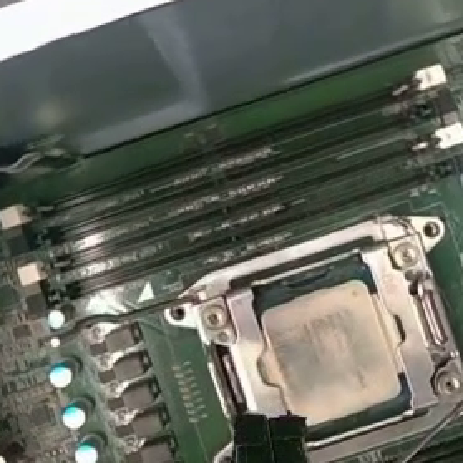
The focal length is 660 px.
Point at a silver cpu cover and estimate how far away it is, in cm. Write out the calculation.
Position in the image: (327, 329)
Edges: (217, 386), (444, 309)
Span in the image = √((444 − 217)² + (386 − 309)²) = 240 px
Actual span ≈ 8.2 cm
Distance = focal length × actual span ÷ span in the image = 660 × 8.2 ÷ 240 = 22.5 cm
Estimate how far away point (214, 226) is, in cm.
23.4
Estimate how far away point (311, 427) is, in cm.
22.6
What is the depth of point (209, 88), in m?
0.200
